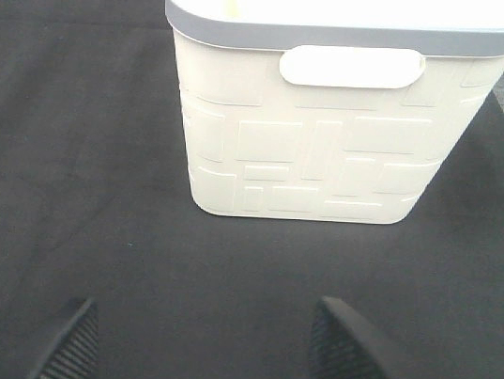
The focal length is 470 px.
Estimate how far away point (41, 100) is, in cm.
55.2
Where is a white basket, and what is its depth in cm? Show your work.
Location: (316, 141)
Edge pixels: (182, 112), (477, 112)
Apparent size = 477 - 182 = 295 px
Physical size ≈ 21.7 cm
Depth = focal length · physical size / apparent size = 470 · 21.7 / 295 = 34.6 cm
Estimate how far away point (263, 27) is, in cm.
29.1
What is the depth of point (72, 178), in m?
0.48
